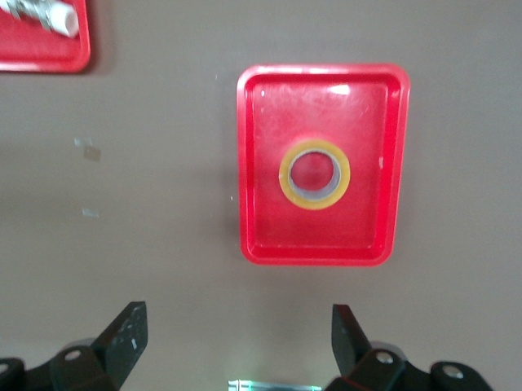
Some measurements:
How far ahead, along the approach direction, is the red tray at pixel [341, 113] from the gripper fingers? It's 37.2 centimetres.
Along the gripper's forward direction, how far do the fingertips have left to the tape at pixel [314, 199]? 34.4 centimetres from the fingertips.
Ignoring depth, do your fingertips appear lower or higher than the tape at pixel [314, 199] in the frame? In the frame, the fingertips appear lower than the tape at pixel [314, 199].
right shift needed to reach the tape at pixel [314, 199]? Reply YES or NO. YES.
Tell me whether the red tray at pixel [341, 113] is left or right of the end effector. The red tray at pixel [341, 113]? right.
